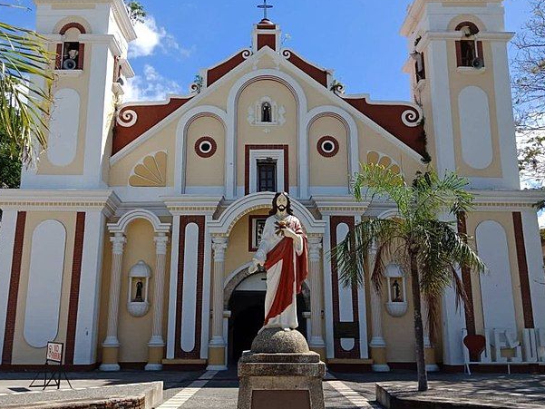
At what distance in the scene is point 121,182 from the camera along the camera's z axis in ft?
71.2

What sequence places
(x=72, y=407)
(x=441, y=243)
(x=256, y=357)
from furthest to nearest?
(x=441, y=243) → (x=72, y=407) → (x=256, y=357)

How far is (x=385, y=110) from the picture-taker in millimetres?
22784

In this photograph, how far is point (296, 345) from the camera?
733cm

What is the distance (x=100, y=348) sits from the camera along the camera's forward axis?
1991 centimetres

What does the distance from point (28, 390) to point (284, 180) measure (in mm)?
10927

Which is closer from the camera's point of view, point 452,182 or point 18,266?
point 452,182

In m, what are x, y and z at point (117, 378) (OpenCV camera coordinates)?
(-4.27, 4.79, 16.87)

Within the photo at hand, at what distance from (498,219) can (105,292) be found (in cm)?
1345

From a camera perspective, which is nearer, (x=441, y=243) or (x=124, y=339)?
(x=441, y=243)

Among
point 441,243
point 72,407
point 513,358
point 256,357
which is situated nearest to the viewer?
point 256,357

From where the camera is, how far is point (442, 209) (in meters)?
16.6

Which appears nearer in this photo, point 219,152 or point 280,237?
point 280,237

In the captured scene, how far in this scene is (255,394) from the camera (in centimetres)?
695

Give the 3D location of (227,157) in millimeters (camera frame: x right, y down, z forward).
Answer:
(-1624, -1692, 21647)

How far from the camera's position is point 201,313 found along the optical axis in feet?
64.7

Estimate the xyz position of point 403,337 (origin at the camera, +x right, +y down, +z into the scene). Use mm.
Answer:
(4355, 4407, 20358)

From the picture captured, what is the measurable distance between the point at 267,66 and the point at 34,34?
697 inches

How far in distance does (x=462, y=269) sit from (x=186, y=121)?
10.9 meters

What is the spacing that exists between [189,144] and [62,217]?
5.10m

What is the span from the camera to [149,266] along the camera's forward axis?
2078 cm

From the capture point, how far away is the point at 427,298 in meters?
14.0

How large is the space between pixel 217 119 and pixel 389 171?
923 centimetres
